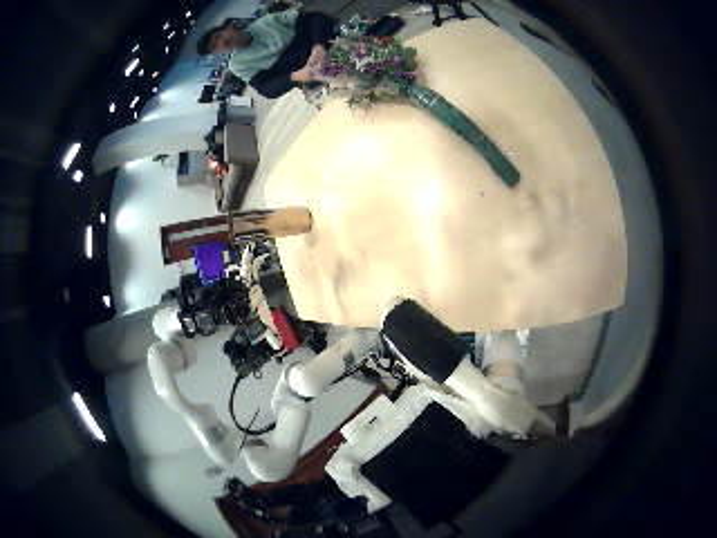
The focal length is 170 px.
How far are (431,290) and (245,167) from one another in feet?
10.899

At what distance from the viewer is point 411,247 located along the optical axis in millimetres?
388

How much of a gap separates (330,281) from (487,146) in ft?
1.920

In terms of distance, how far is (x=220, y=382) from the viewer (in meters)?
1.416

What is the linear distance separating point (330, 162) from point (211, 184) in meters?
4.672

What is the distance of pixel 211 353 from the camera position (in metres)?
1.623

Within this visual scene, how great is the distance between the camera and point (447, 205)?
0.312 m

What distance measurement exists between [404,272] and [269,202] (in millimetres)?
774

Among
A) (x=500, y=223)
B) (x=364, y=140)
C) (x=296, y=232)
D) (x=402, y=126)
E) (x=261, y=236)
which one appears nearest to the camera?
(x=500, y=223)

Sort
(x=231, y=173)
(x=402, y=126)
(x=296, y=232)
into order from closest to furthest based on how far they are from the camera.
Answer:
(x=402, y=126)
(x=296, y=232)
(x=231, y=173)

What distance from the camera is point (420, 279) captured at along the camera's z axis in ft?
1.282

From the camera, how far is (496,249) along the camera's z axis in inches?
10.48

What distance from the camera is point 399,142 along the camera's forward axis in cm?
33.5

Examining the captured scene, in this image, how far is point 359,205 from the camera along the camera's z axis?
45.5cm

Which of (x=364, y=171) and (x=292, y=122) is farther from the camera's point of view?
(x=292, y=122)

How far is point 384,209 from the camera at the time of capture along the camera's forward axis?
0.410m

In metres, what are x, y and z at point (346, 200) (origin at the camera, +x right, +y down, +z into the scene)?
(-0.022, -0.191, 0.481)

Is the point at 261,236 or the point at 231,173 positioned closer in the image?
the point at 261,236

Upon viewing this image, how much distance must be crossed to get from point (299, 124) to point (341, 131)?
5.867ft

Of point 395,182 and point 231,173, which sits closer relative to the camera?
point 395,182

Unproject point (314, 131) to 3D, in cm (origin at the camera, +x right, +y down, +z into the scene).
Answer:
(-13.8, -47.6, 49.3)

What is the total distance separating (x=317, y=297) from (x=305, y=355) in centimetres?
196.5

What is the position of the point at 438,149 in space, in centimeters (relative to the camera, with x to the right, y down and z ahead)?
(17.8, -24.4, 28.7)
